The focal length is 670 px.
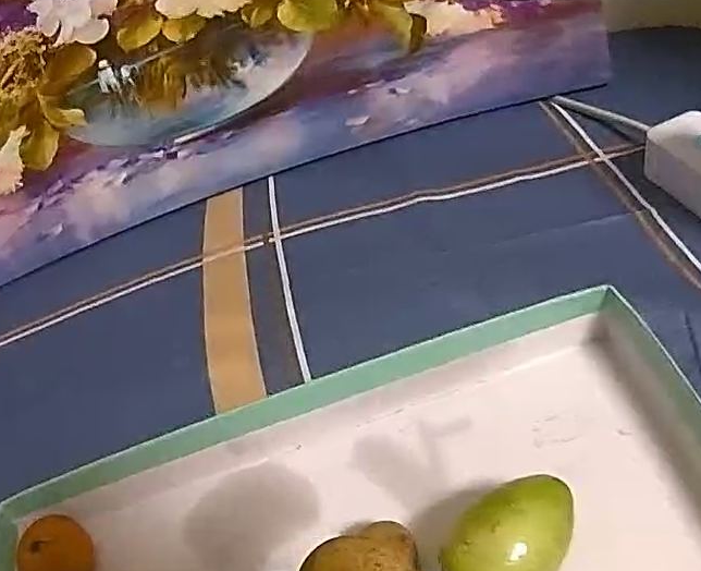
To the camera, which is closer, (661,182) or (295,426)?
(295,426)

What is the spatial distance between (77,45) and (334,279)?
228mm

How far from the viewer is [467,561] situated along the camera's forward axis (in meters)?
0.191

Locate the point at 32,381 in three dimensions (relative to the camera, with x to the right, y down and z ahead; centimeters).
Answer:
(-18.5, 4.9, 35.4)

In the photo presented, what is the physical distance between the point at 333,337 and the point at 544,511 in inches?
5.65

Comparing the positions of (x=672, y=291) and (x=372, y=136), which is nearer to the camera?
(x=672, y=291)

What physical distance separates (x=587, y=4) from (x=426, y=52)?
118 mm

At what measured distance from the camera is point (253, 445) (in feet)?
0.903

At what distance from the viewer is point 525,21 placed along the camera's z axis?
1.351 feet

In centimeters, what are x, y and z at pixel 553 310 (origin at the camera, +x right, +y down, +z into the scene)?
(8.3, 0.8, 26.8)

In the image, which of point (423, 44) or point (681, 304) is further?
point (423, 44)

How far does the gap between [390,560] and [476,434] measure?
0.509 ft

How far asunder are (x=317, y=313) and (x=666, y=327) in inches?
6.52

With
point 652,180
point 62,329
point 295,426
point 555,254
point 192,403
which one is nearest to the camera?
point 295,426

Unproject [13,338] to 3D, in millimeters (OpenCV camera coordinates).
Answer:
(-217, 26, 392)

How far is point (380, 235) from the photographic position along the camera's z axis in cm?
36.5

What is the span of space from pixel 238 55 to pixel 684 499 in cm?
34.8

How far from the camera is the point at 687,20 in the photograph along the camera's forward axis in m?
0.503

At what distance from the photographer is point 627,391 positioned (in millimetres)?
258

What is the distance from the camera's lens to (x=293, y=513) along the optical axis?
25.5cm

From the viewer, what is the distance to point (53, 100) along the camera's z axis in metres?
0.396

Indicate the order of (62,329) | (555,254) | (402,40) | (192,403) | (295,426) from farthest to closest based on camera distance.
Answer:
(402,40), (62,329), (555,254), (192,403), (295,426)

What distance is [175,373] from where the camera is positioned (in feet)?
1.058
